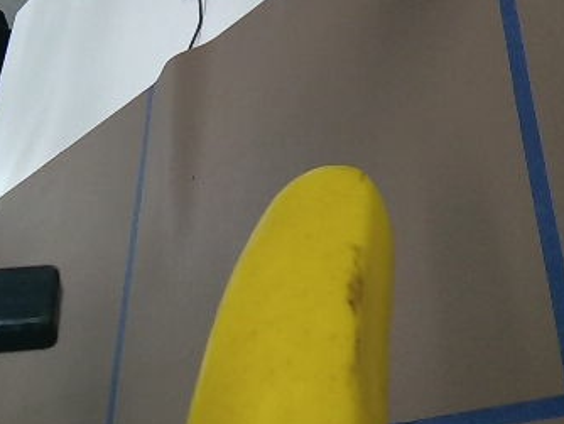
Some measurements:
The surface at <340, 318> lies at roughly 14.4 centimeters from the camera.
The surface at <416, 93> lies at roughly 52.0 centimeters from the camera.
The surface at <108, 375> lies at roughly 67.5 centimeters from the camera.
The surface at <363, 112> lies at roughly 55.1 centimeters from the camera.
The surface at <387, 135> lies at roughly 52.6 centimeters from the camera.
The surface at <522, 313> lies at roughly 40.9 centimeters from the camera.
